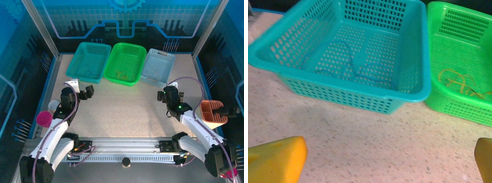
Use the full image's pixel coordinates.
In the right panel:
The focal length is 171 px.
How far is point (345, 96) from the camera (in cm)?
27.9
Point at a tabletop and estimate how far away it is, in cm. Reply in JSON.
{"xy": [379, 141], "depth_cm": 28.8}
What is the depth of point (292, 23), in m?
0.301
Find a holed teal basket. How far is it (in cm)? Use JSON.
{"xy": [344, 95], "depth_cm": 27.7}
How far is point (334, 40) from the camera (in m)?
0.433
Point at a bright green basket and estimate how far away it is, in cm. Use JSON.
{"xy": [475, 32], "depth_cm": 53.4}
